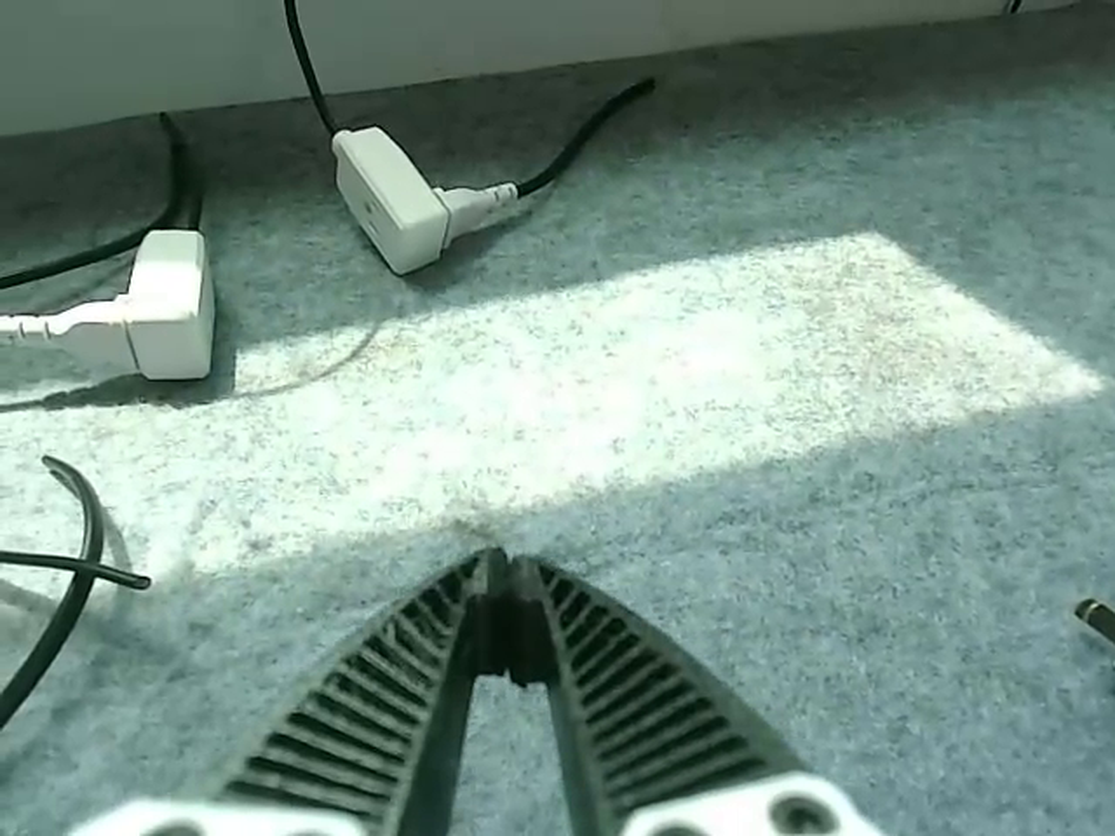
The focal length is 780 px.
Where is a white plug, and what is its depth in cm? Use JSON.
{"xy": [412, 218], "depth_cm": 28.2}
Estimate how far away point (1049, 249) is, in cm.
31.2
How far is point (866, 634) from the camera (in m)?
0.203
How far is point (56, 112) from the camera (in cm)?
37.2
